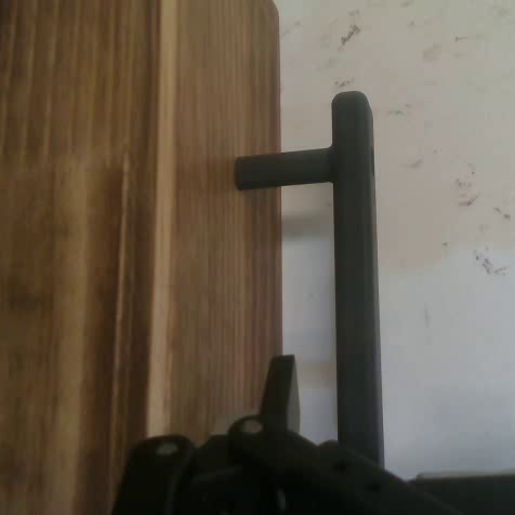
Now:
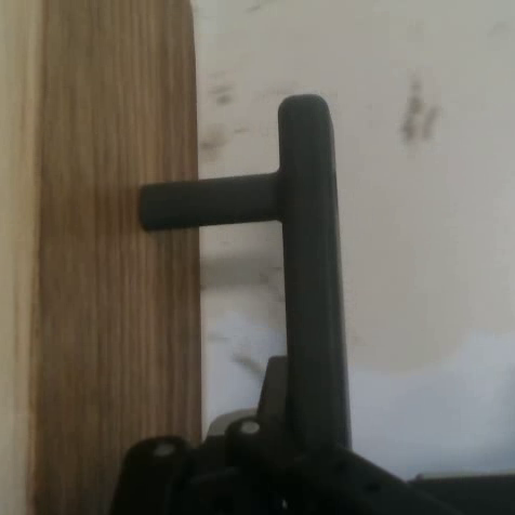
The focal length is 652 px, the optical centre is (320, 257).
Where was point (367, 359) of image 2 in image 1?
out of view
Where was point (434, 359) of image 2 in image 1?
out of view
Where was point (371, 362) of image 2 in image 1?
out of view
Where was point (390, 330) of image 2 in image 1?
out of view
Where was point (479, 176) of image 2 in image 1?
out of view
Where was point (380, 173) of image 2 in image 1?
out of view
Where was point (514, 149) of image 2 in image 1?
out of view
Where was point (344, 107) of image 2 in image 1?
out of view
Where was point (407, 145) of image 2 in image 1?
out of view
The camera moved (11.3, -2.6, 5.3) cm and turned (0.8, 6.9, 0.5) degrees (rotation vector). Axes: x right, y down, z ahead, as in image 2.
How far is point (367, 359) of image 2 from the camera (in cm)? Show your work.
Same point in image 1: out of view, so can't triangulate
Estimated depth ~ 23.7 cm
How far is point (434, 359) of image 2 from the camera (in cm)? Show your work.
Same point in image 1: out of view, so can't triangulate
Estimated depth ~ 23.3 cm
